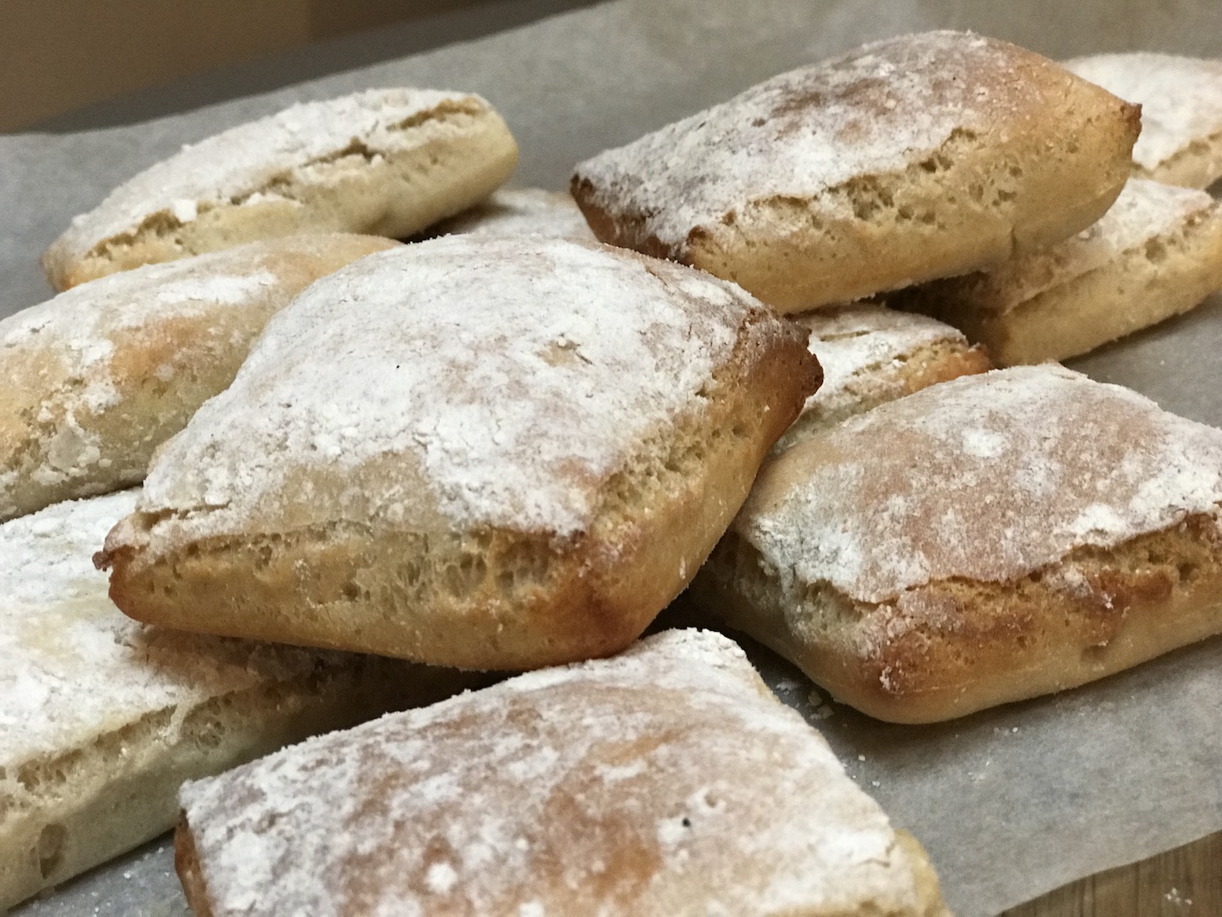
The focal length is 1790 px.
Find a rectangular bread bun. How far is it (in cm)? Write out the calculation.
Location: (466, 455)
Edge pixels: (104, 558), (813, 357)
Apparent size = √((813 − 104)² + (558 − 357)²) = 737 px
Real size ≈ 10.0 cm
Distance from the camera = focal length × real size ÷ apparent size = 1790 × 10.0 ÷ 737 = 24.3 cm
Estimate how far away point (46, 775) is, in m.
0.238
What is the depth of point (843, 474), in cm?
26.6
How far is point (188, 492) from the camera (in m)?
0.247
